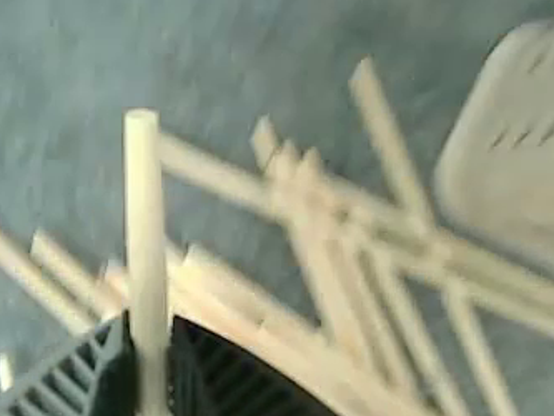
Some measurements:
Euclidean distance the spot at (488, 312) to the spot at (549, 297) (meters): 0.02
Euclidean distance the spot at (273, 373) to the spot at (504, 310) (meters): 0.19
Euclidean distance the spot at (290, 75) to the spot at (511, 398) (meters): 0.14
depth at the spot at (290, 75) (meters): 0.27
